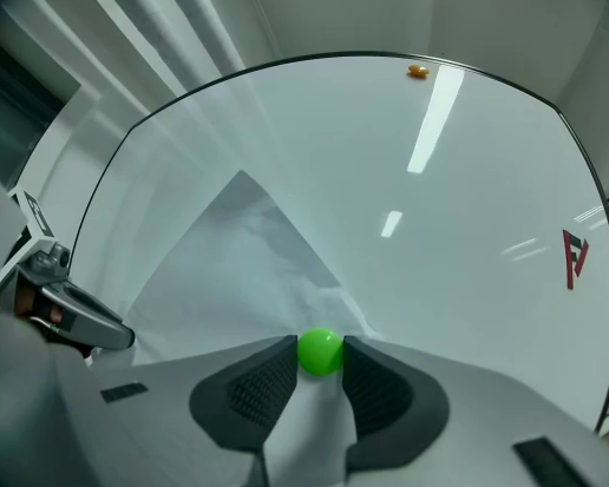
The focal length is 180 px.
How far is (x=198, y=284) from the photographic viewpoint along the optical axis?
143 mm

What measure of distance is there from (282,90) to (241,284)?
265mm

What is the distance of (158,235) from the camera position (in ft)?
0.600

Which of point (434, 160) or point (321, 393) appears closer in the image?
point (321, 393)

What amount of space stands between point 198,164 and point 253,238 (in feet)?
0.482

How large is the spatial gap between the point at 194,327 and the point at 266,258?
0.092 metres

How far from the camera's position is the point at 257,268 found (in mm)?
134

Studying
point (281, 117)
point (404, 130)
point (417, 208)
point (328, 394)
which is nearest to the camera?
point (328, 394)

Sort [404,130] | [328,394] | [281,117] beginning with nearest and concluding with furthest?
[328,394] → [404,130] → [281,117]

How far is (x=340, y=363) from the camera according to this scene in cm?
10.0

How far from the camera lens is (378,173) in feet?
0.432

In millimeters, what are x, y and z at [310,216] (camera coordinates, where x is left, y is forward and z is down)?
(-5, 135, -21)

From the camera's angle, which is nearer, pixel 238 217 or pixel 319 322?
pixel 319 322

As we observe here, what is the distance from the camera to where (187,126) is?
0.256m

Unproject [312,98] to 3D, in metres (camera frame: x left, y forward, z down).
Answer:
(-0.007, 0.187, -0.181)

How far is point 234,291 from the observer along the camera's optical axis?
133 millimetres

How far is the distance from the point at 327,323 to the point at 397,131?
179mm

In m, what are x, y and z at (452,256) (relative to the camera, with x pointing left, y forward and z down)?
(-0.101, 0.098, 0.009)

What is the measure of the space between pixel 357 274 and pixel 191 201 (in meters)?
0.187

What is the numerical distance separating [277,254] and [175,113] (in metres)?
0.449

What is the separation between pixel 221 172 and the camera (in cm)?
18.2

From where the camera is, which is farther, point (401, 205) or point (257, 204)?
point (257, 204)

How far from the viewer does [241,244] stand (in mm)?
142
